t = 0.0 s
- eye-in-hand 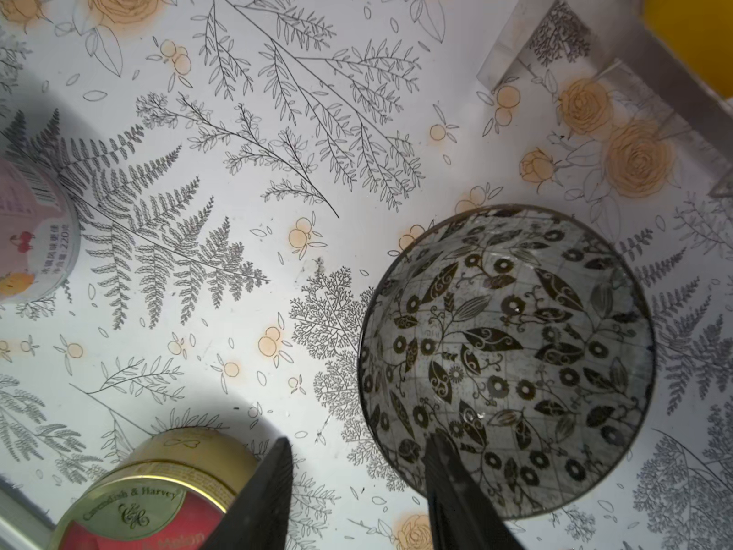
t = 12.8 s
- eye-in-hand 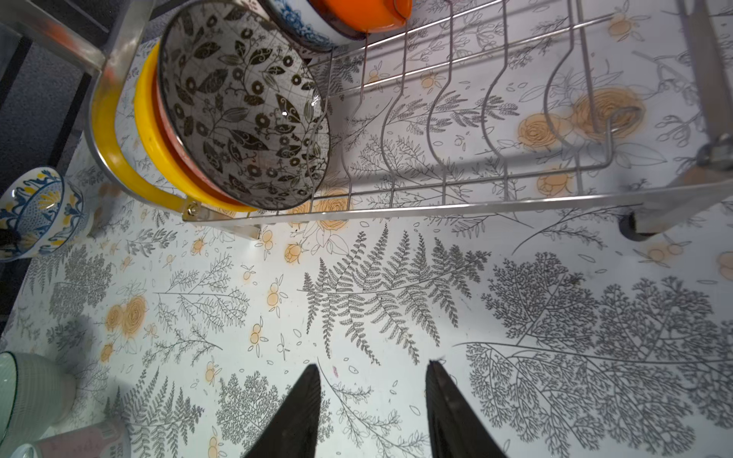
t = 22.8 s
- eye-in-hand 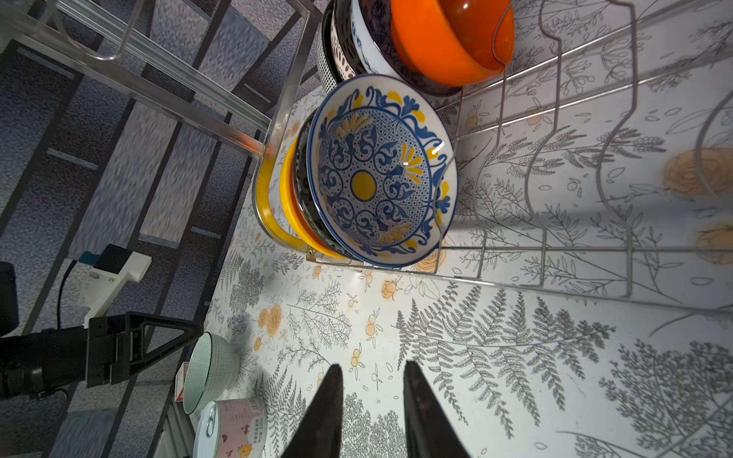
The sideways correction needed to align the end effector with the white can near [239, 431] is 6.6 inches left.
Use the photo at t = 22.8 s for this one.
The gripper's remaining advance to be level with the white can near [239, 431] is 4.7 inches.
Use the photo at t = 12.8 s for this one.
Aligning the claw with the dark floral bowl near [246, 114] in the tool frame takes 3.9 inches left and 2.9 inches up.
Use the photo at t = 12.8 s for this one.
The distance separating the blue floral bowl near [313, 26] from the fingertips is 8.2 inches.
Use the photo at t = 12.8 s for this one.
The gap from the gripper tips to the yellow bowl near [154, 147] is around 6.3 inches.
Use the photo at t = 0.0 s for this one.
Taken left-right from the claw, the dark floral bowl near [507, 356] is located 3.1 inches right.
